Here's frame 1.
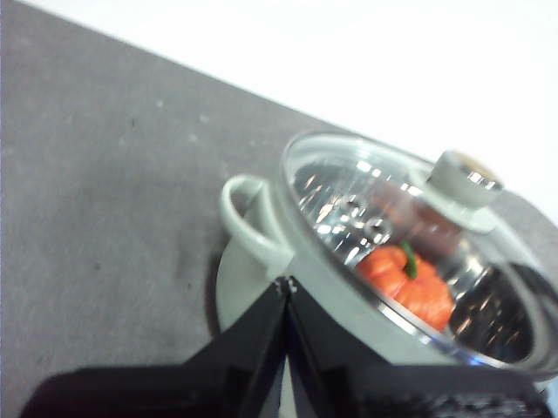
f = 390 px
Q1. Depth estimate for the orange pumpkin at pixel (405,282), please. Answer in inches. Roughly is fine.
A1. 12 in.

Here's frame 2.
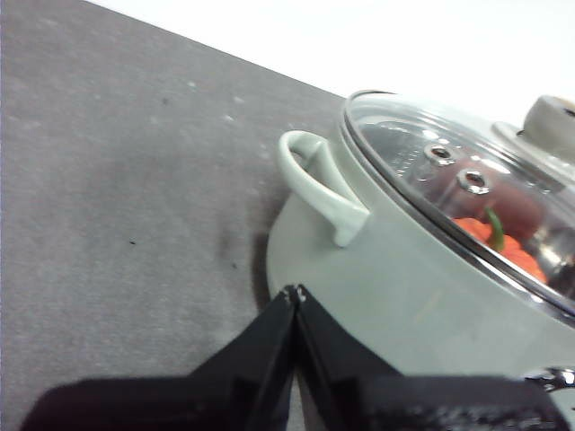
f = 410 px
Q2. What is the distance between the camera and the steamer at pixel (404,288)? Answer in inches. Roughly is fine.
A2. 7 in.

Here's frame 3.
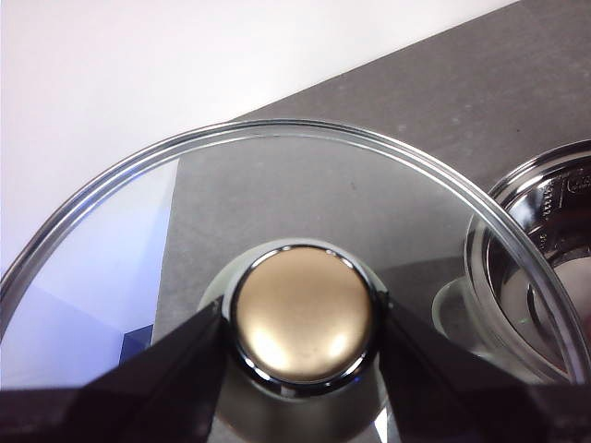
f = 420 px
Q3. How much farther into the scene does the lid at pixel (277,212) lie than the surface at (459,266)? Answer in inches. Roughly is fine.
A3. 7 in.

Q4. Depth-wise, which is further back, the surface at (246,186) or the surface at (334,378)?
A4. The surface at (246,186).

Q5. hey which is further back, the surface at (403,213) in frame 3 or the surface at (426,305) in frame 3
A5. The surface at (403,213) in frame 3.

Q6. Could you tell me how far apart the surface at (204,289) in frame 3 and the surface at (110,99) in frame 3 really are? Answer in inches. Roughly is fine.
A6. 16 in.

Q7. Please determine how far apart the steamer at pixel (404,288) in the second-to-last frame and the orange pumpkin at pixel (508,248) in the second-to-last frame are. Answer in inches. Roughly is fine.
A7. 5 in.

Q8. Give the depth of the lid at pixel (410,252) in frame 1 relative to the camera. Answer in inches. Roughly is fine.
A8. 12 in.

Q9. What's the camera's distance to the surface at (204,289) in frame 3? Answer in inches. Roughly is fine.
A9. 26 in.

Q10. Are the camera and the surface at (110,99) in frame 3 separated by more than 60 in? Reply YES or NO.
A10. NO.

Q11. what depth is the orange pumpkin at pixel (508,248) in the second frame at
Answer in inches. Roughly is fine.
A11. 11 in.

